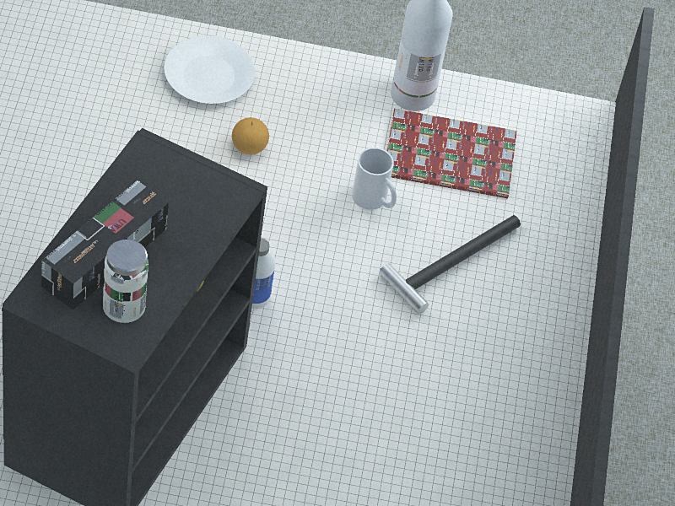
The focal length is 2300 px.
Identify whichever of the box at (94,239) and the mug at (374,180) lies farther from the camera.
mug
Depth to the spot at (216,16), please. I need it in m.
5.49
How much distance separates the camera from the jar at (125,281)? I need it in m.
3.45
